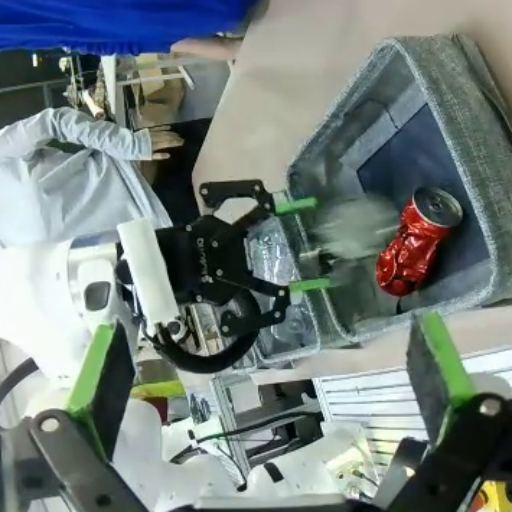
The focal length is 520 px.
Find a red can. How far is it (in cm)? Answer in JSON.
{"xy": [414, 238], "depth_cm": 47.9}
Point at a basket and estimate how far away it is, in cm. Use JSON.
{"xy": [501, 144], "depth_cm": 36.5}
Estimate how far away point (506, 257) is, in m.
0.337
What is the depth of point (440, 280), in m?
0.508
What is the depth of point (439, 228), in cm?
45.4
